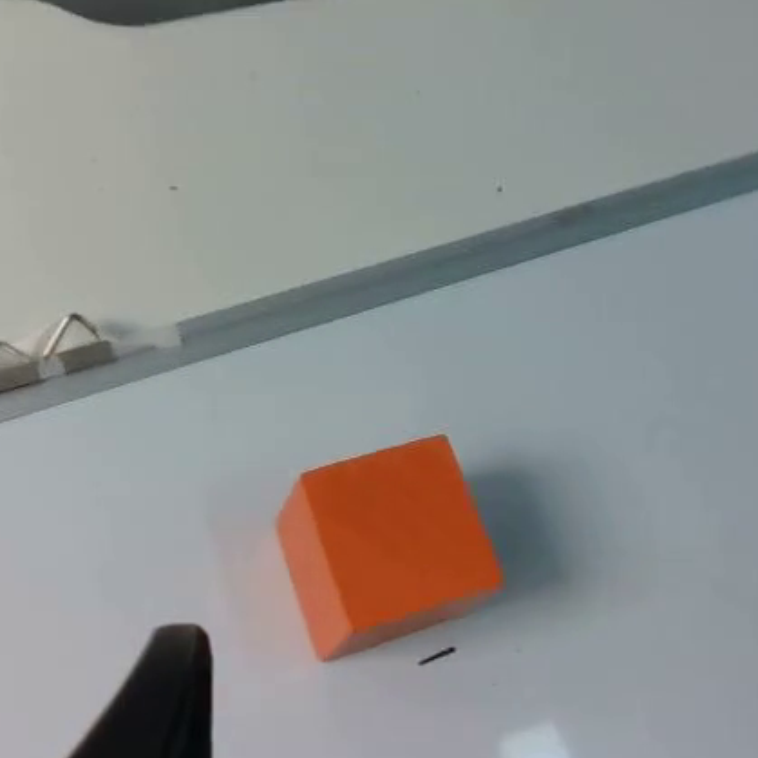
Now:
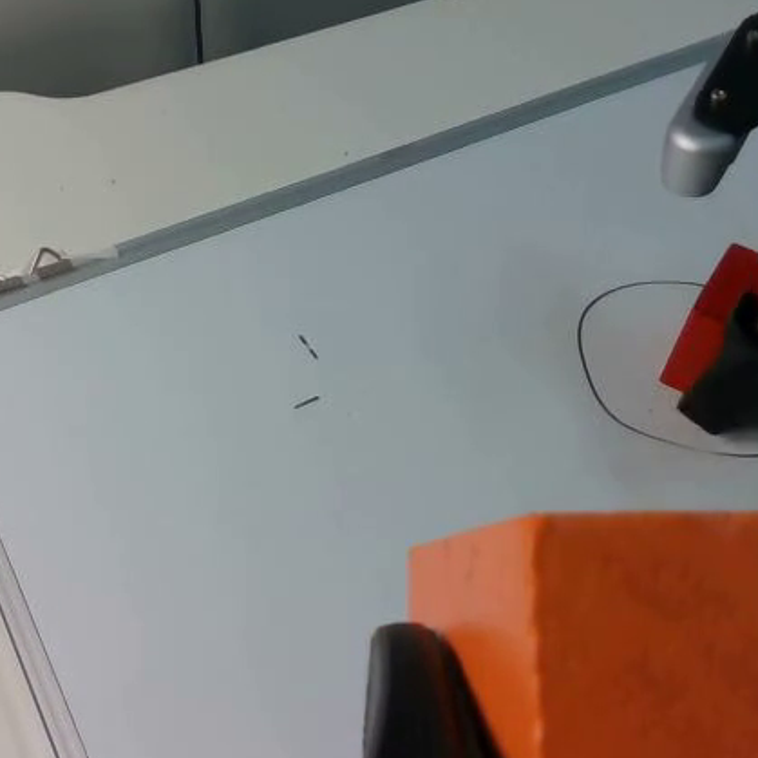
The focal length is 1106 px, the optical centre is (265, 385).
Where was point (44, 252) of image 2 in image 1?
[73, 321]
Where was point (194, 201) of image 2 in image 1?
[287, 251]
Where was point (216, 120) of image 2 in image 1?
[323, 105]
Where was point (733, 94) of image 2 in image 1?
out of view
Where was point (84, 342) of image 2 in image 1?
[123, 499]
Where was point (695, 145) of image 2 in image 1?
out of view
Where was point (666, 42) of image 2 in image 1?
out of view
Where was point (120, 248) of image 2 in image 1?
[183, 331]
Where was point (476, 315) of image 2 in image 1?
[673, 529]
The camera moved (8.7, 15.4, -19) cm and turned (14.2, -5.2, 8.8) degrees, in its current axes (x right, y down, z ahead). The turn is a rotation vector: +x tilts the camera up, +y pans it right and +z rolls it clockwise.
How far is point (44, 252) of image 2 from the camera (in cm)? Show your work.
Match in image 1: (73, 321)
Lens distortion: small
With the camera's turn undone = (73, 321) rotated by (-14.2, 5.2, -8.8) degrees = (186, 619)
Disparity in y = 619 - 252 = 367 px
Pixels from centre = 619 - 385 = 234 px
Depth = (focal length · move down - pixels from centre · move ahead) / disparity = (1106 · 15.4 - 234 · (-19)) / 367 = (17032.4 - (-4446)) / 367 = 21478.4 / 367 = 58.5 cm
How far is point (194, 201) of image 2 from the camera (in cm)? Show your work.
Match in image 1: (287, 251)
Lens distortion: small
With the camera's turn undone = (287, 251) rotated by (-14.2, 5.2, -8.8) degrees = (388, 516)
Disparity in y = 516 - 201 = 315 px
Pixels from centre = 516 - 385 = 131 px
Depth = (focal length · move down - pixels from centre · move ahead) / disparity = (1106 · 15.4 - 131 · (-19)) / 315 = (17032.4 - (-2489)) / 315 = 19521.4 / 315 = 62.0 cm
